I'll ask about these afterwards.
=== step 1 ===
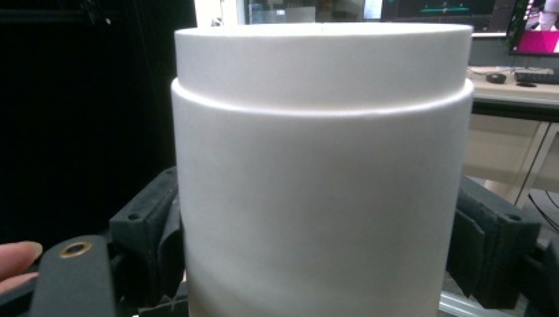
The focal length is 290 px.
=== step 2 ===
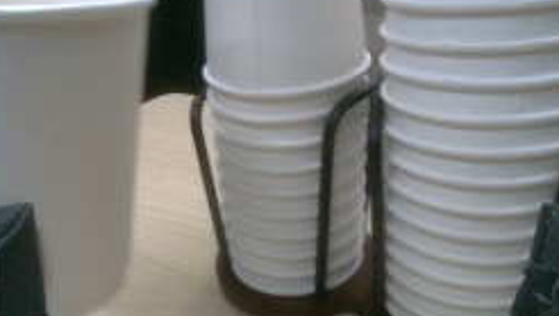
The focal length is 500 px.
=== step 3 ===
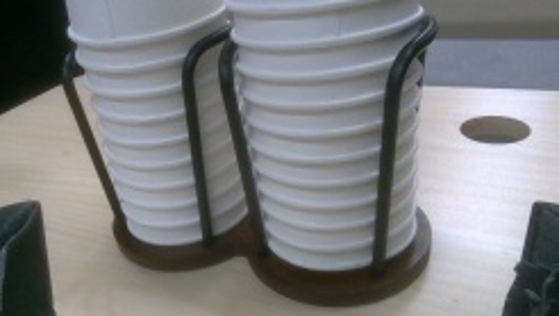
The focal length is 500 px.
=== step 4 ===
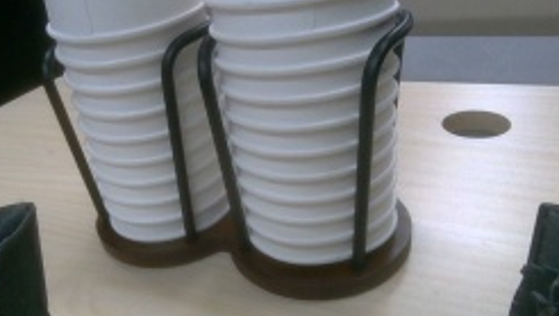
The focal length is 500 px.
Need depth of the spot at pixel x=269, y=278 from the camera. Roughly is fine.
Approximately 26 centimeters
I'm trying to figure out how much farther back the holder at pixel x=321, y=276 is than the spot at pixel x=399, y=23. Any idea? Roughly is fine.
Approximately 3 centimeters
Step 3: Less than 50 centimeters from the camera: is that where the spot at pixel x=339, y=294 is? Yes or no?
Yes
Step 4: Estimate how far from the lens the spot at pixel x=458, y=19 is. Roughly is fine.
Approximately 151 centimeters
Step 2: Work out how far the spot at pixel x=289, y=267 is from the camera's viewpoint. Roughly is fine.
Approximately 28 centimeters
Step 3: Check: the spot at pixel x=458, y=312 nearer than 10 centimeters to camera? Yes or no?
No
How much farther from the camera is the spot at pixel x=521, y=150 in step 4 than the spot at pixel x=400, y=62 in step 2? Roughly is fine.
16 centimeters
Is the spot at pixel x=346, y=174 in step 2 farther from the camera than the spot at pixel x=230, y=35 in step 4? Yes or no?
Yes
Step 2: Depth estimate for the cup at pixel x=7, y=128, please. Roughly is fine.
Approximately 13 centimeters
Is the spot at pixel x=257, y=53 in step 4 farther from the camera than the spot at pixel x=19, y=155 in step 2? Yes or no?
Yes
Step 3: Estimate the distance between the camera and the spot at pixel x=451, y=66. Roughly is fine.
Approximately 220 centimeters
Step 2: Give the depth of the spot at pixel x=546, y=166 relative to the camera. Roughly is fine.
Approximately 20 centimeters
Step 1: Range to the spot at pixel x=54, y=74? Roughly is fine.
Approximately 106 centimeters
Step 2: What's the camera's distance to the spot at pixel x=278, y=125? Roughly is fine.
Approximately 24 centimeters
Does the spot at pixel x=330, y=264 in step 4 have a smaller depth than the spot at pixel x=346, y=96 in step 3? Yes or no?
No
